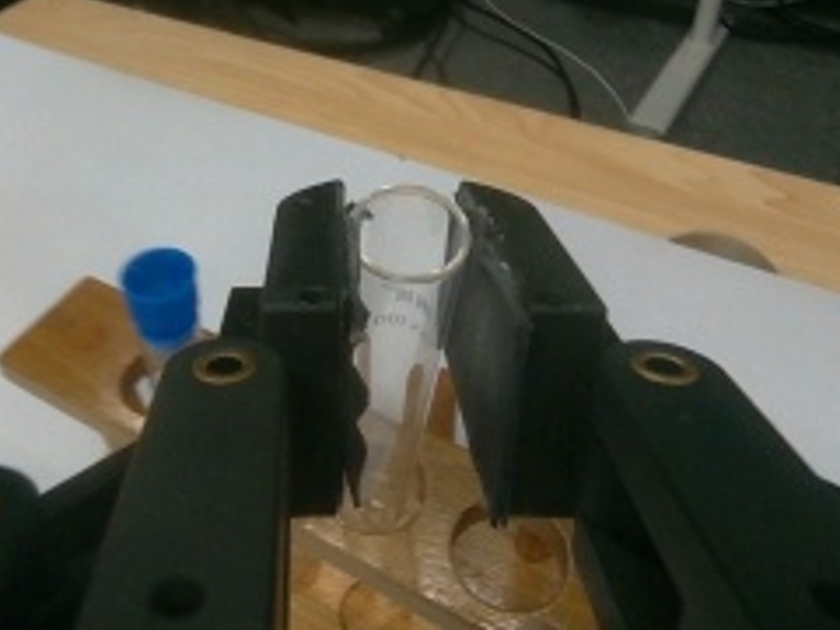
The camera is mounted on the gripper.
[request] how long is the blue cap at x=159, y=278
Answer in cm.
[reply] It comes to about 2.2 centimeters.
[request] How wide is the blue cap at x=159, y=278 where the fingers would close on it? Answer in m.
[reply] Around 0.014 meters, I'd say.
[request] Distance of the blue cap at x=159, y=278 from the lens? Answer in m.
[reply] It's about 0.165 meters away.
